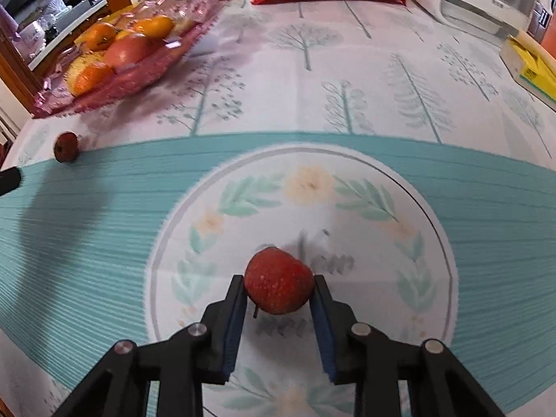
Input: I'm about to grab the small red fruit located at (280, 283). How wide is it?
Output: About 1.2 inches, judging by the image.
Input: Calculate the distance from the orange located at (158, 27) to the small red fruit located at (280, 283).
Output: That's roughly 11.7 inches.
Input: Please report the distance between the lens and the small red fruit located at (280, 283).
Output: 3.9 inches, roughly.
